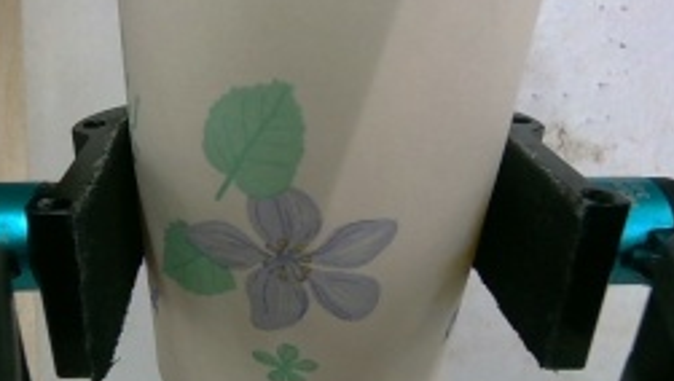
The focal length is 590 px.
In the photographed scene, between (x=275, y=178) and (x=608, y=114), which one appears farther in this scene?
(x=608, y=114)

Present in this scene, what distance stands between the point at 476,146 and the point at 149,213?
0.046 metres

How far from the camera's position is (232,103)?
6.9 centimetres

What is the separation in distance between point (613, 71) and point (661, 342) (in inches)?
6.71

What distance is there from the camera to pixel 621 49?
227 millimetres

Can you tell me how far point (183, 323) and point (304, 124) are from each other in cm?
3.8

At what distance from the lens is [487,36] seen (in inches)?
2.77

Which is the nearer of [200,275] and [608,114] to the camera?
[200,275]

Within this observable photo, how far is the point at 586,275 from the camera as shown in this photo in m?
0.078

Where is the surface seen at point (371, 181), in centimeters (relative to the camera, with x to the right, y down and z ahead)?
(0.4, -0.1, 7.3)

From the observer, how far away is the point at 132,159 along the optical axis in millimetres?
90

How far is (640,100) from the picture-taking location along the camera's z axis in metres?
0.221

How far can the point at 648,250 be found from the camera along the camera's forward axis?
0.258 ft

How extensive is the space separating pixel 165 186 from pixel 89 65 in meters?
0.129

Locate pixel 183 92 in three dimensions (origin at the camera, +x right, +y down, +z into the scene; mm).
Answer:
(-19, -12, 70)

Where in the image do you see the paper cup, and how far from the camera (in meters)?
(318, 140), 0.070 meters

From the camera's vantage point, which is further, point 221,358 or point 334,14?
point 221,358

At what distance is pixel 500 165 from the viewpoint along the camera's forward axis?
0.094 metres
